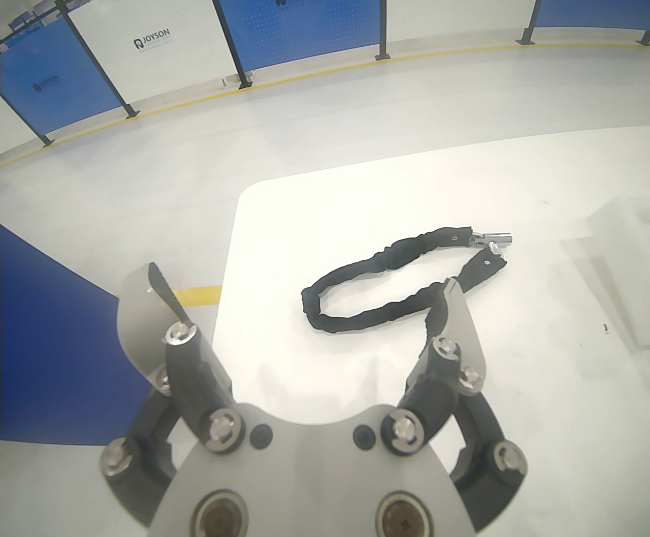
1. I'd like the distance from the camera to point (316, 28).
2.17 m
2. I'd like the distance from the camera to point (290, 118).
1.99 m
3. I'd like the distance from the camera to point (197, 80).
2.51 m
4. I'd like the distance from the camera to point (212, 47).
2.26 m
